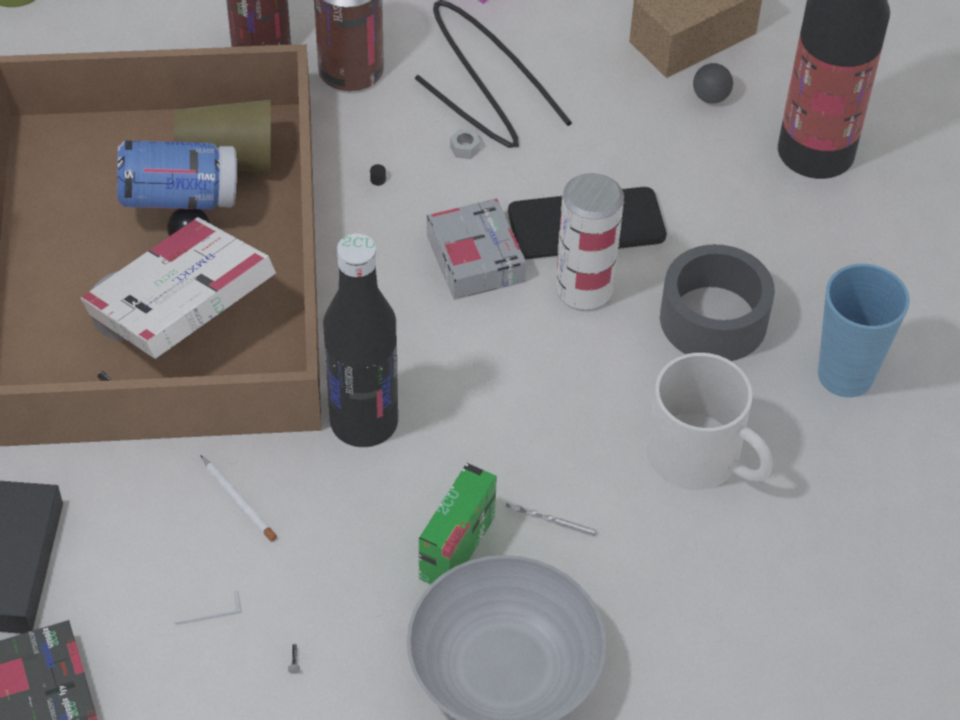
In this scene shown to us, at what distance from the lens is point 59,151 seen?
193.2 cm

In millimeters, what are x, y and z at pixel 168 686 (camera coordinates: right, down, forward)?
(-247, 259, 1593)

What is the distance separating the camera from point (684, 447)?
5.479ft

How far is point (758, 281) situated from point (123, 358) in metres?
0.571

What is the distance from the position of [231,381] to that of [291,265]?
203 mm

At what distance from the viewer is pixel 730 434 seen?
1660 mm

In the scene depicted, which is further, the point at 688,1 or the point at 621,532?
the point at 688,1

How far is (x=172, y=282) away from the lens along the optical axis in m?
1.750

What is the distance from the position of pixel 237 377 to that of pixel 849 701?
0.566 m

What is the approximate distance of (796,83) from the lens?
186.7cm

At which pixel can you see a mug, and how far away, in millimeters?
[702, 404], 1747 millimeters

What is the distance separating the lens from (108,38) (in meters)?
2.030

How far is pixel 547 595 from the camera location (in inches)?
63.99

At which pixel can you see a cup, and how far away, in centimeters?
(854, 343), 170.5 centimeters

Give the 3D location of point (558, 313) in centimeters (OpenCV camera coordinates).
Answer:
(7.1, -4.2, 182.9)

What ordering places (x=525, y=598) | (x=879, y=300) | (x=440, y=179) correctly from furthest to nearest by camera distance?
(x=440, y=179) → (x=879, y=300) → (x=525, y=598)

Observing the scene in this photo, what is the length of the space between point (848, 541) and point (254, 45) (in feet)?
2.500

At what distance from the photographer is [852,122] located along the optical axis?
187.9 centimetres
